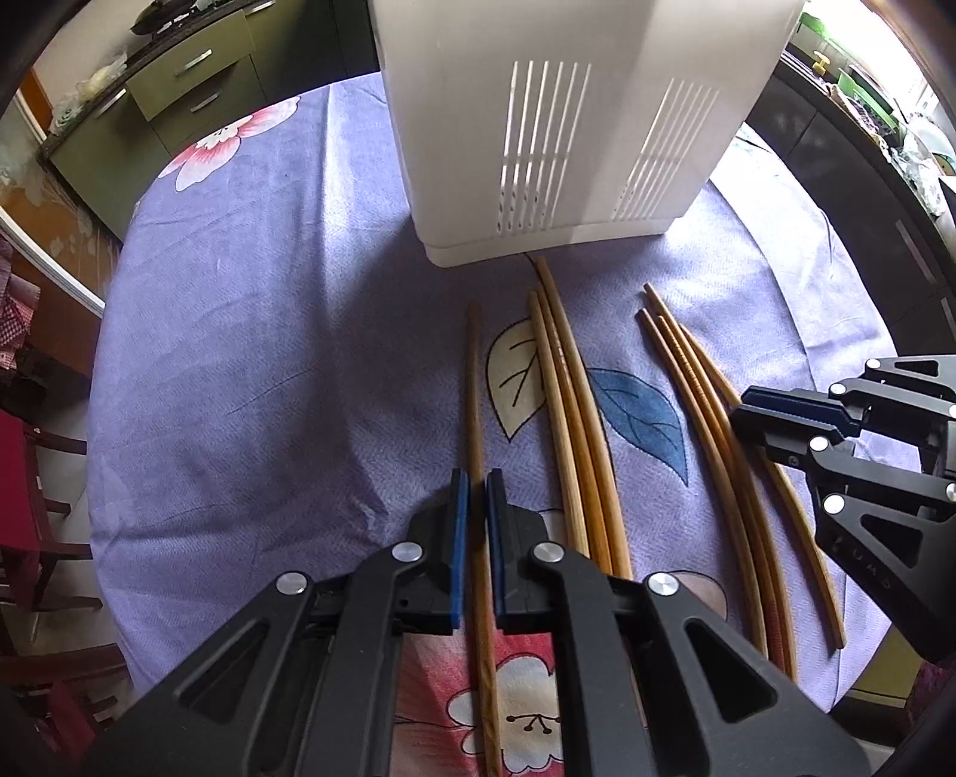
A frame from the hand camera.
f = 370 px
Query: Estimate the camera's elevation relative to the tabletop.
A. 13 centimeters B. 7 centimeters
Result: A
